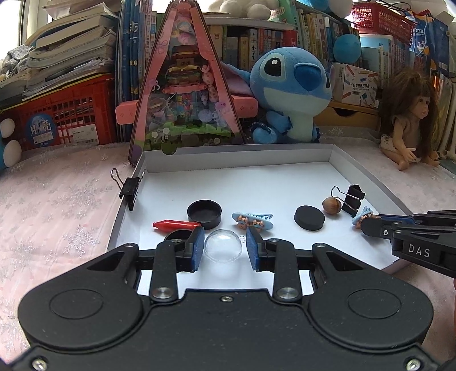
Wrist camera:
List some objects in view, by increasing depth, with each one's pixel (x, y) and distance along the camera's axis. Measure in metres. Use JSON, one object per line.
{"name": "black round cap", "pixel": [183, 234], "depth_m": 0.182}
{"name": "red pen cap", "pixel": [168, 225], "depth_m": 0.187}
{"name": "blue hair clip", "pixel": [260, 221], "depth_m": 0.190}
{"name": "black binder clip", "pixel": [128, 189], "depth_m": 0.194}
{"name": "blue hair clip", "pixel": [366, 211], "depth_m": 0.206}
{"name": "black round cap", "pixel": [308, 218], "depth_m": 0.207}
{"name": "black round cap", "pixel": [208, 213], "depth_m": 0.207}
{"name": "brown wooden bead", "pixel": [332, 205], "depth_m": 0.216}
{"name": "black binder clip", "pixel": [351, 204], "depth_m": 0.218}
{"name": "doll", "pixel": [208, 78], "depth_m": 0.276}
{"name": "white tray", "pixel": [277, 180], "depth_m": 0.280}
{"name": "blue plush toy", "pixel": [294, 87], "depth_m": 0.282}
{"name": "red plastic basket", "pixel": [83, 112], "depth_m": 0.326}
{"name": "white cardboard box", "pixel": [354, 85], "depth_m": 0.402}

